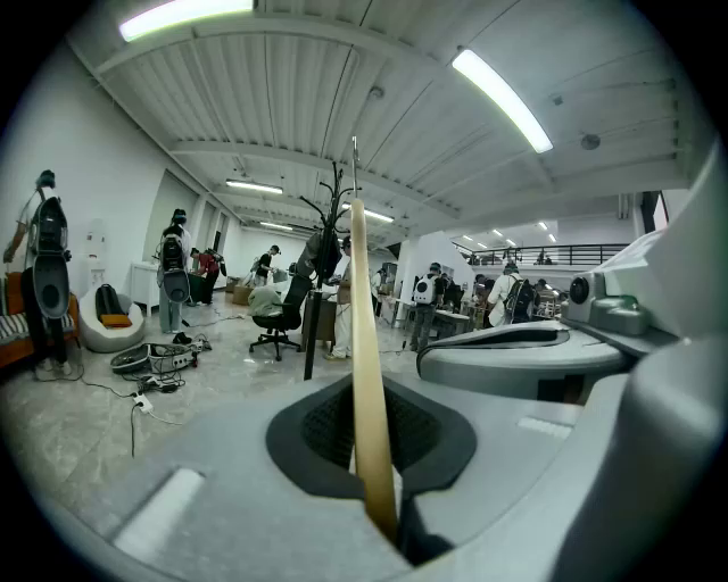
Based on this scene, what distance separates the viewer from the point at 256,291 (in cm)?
205.8

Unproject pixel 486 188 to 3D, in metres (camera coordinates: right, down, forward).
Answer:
(2.042, -1.707, 2.269)

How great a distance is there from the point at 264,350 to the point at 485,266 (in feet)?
19.607

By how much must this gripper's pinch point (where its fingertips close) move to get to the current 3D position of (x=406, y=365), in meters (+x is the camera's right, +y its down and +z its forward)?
(0.630, 1.082, 2.305)

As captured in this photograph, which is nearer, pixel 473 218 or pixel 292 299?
pixel 292 299

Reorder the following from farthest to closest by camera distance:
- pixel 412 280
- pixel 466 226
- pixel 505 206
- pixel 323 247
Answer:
pixel 412 280 → pixel 466 226 → pixel 505 206 → pixel 323 247

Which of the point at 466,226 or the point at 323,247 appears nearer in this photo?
the point at 323,247

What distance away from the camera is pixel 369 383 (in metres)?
0.081

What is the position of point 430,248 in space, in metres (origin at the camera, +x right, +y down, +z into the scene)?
(1.988, -1.247, 4.877)

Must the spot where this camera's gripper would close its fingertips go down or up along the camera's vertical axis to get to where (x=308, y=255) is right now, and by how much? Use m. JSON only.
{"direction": "up", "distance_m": 0.264}

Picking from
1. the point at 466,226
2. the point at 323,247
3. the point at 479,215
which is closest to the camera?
the point at 323,247

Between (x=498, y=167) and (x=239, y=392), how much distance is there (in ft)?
12.945

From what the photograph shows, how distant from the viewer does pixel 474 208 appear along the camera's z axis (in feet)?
9.830

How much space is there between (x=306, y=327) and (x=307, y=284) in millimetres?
582

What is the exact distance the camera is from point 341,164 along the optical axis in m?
2.470

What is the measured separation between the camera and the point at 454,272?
505.2cm

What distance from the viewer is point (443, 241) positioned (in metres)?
4.991

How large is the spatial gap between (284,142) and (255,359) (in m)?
3.094

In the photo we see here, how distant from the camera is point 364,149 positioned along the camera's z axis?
6.832 ft

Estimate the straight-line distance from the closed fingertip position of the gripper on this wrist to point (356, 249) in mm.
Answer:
92

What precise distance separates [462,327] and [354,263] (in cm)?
360.4

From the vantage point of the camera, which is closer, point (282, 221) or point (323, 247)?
point (323, 247)

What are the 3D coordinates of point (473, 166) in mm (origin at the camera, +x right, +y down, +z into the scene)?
(1562, -1764, 1891)

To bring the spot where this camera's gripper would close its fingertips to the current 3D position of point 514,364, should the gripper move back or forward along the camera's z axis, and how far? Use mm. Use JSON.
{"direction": "back", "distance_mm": 53}

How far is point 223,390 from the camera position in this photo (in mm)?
1106

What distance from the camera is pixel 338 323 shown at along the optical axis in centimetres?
215.0

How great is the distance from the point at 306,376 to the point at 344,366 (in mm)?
1129
